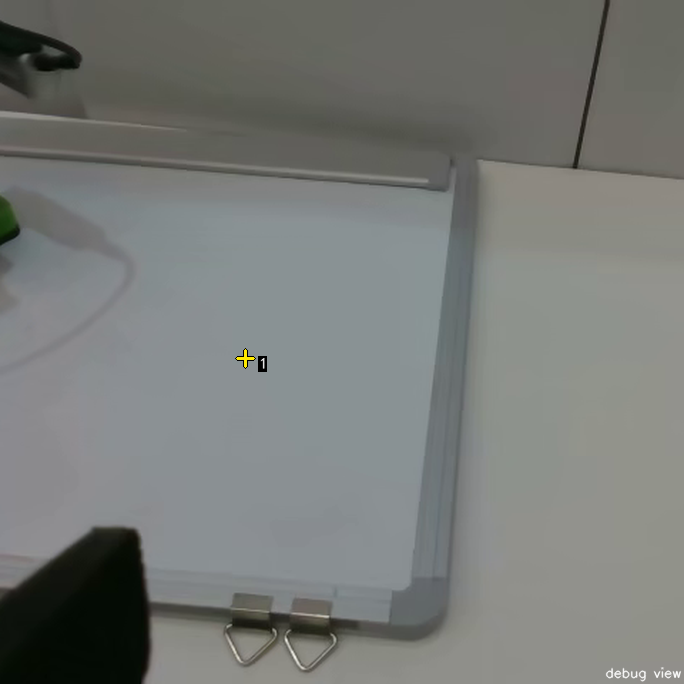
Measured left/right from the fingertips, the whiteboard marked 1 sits 4.3 inches left.
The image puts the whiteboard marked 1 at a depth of 18.5 inches.
